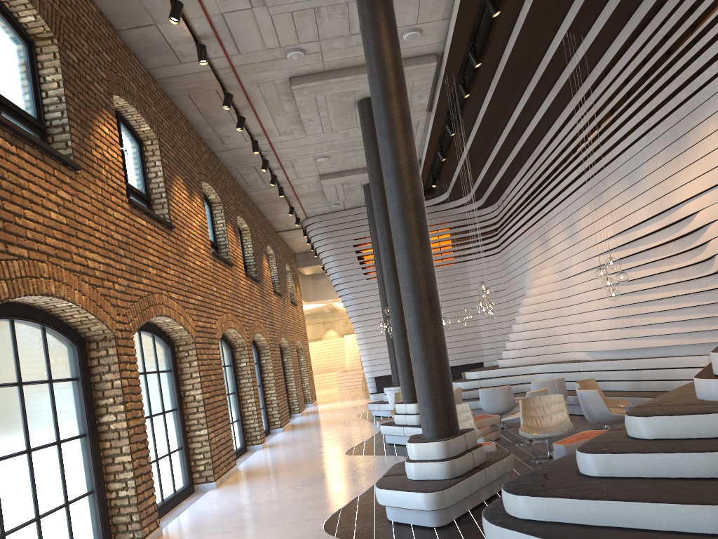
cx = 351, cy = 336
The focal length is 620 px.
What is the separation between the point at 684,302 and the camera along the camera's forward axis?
28.5ft

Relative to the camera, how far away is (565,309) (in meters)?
12.3

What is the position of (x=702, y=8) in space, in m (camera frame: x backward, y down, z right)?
(-6.53, -3.46, 3.71)

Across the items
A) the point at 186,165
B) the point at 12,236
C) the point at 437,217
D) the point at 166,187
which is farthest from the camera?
the point at 437,217

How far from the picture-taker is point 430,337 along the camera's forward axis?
20.0 ft

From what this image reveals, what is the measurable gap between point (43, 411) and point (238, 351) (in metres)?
7.55

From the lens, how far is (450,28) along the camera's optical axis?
8.86 m

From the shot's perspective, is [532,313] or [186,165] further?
[532,313]

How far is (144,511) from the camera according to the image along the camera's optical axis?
6455 millimetres

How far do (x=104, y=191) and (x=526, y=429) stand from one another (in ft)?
18.8

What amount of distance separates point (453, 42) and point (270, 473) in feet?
23.2

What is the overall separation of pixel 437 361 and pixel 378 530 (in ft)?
5.58

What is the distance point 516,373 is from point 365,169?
614 cm

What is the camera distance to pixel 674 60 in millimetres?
7273

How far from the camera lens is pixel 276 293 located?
18445 millimetres

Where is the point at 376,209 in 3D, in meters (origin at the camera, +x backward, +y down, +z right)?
(-10.66, -2.19, 0.42)

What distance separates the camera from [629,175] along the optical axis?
8.71 metres

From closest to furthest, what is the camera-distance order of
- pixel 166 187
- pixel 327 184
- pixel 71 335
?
pixel 71 335 → pixel 166 187 → pixel 327 184

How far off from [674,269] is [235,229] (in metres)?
8.78

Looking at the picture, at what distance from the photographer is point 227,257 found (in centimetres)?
1268

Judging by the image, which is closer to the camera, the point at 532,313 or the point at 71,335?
the point at 71,335

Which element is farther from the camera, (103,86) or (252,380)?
(252,380)

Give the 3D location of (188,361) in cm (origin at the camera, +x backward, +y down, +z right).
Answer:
(-923, 38, -244)
